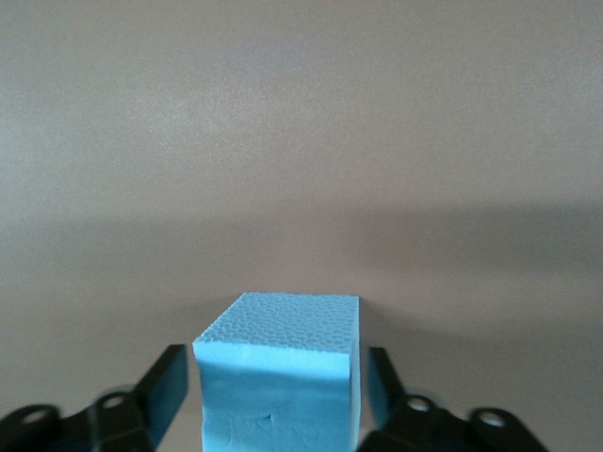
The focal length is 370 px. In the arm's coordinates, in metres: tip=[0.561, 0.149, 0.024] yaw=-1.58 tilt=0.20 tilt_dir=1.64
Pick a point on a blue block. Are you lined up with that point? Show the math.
Blue block: at (278, 377)
Where the gripper would land: (279, 360)
Gap right in the image: about 0.008 m
Gap up in the image: about 0.010 m (measured in the arm's xy plane; from this camera angle, the point appears below the landing spot)
Image right, in the arm's axes = (cos(yaw), sin(yaw)) = (cos(-1.58), sin(-1.58)) = (-0.009, -1.000)
Image up, in the arm's axes = (-sin(yaw), cos(yaw)) = (1.000, -0.009)
Move = gap right * image right + gap up * image up = 0.008 * (-0.009, -1.000) + 0.010 * (1.000, -0.009) = (0.010, -0.008) m
New position = tip + move = (0.561, 0.149) + (0.010, -0.008) = (0.571, 0.141) m
Distance to move = sqrt(0.010^2 + (-0.008)^2) = 0.013 m
Lined up (within 0.02 m)? 0.013 < 0.02, so yes
